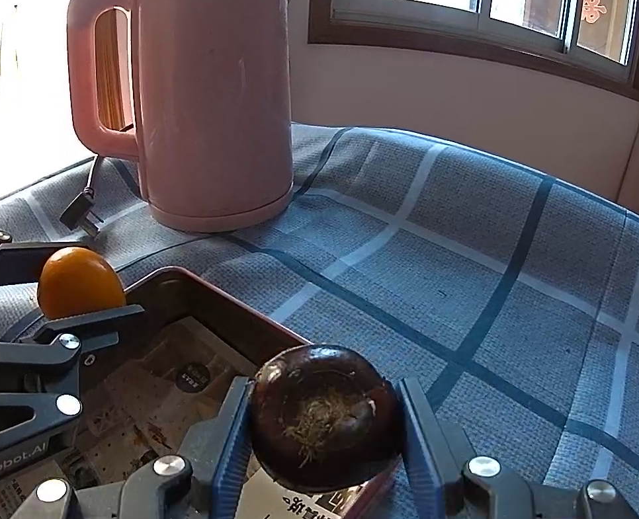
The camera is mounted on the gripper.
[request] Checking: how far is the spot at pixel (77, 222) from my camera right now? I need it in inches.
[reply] Roughly 11.8 inches.
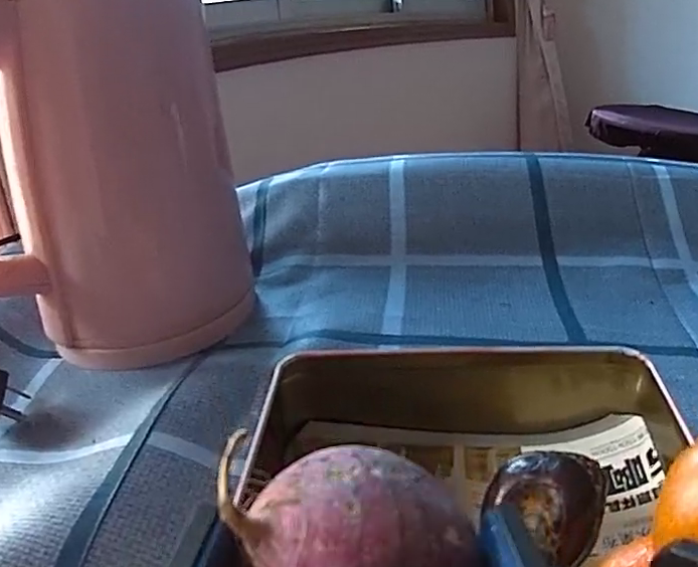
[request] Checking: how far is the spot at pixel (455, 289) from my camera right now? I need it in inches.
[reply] Roughly 15.4 inches.
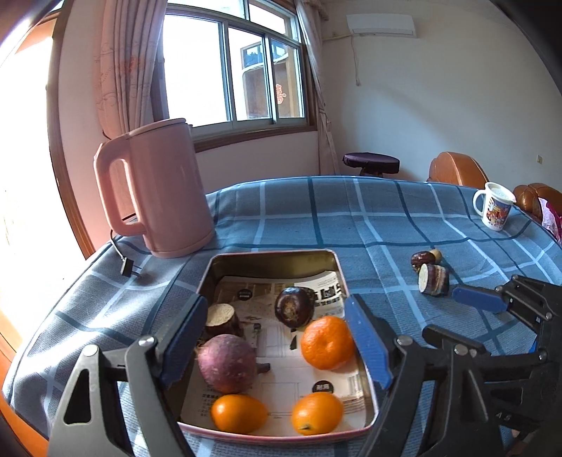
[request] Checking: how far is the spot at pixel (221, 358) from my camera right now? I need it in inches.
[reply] Roughly 5.3 inches.
